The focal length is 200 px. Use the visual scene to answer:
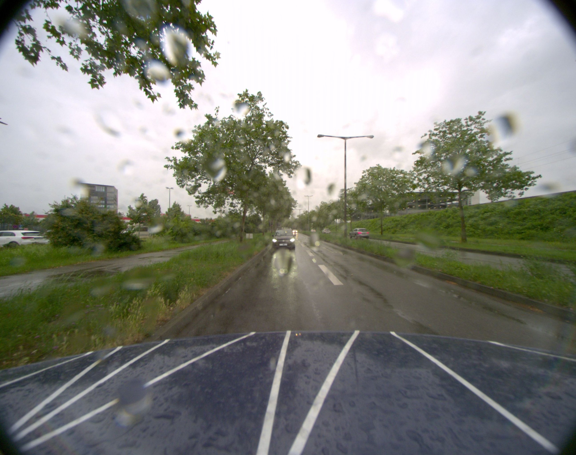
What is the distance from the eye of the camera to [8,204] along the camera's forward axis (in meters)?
31.4

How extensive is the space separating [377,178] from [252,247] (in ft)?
88.8

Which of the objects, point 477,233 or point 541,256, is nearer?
point 541,256

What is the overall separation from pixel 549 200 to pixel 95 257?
44.5 m

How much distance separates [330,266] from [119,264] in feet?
33.0

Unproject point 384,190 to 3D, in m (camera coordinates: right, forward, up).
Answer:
(13.01, 27.53, 5.30)

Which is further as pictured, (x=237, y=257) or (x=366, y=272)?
(x=237, y=257)

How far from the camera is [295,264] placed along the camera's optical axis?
937 cm

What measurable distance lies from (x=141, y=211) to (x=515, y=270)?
31.9 meters

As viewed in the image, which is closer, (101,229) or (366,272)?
(366,272)

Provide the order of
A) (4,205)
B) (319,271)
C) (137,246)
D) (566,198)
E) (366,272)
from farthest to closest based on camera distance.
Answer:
1. (4,205)
2. (566,198)
3. (137,246)
4. (319,271)
5. (366,272)

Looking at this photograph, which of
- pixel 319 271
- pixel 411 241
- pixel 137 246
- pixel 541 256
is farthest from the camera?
pixel 411 241

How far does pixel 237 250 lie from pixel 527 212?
3515 centimetres

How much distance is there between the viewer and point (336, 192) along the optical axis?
156 ft

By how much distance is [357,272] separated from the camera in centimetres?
740

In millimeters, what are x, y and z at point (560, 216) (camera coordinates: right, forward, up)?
(28531, 21245, 1428)

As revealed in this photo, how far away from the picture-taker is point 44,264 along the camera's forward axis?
9114 millimetres

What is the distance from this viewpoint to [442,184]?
1828 centimetres

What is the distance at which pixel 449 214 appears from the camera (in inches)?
1468

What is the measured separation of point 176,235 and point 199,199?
6684 mm

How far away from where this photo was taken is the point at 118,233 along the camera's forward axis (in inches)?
533

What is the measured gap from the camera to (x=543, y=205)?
24.6 meters

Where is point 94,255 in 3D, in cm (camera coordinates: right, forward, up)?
(-1112, 1154, -144)
